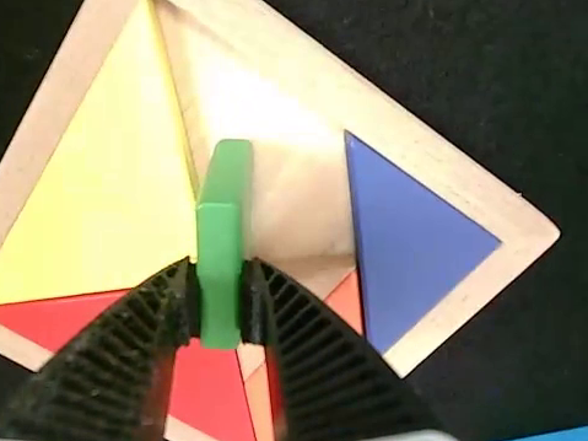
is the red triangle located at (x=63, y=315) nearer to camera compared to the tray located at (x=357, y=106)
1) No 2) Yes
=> 1)
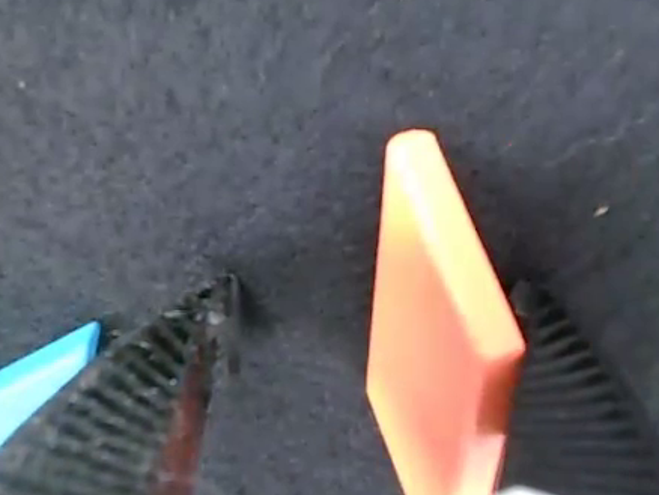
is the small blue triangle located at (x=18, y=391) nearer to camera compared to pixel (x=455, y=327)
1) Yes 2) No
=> 2)
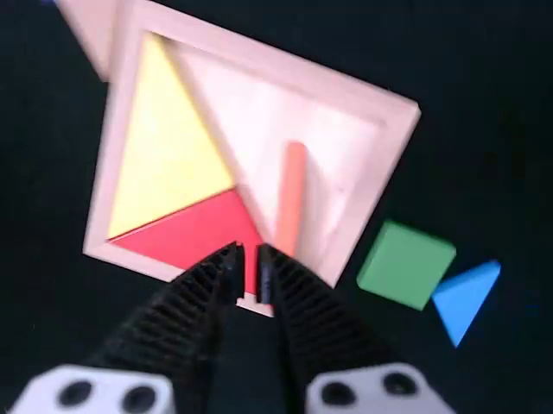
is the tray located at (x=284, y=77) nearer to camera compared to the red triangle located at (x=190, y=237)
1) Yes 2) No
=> 1)
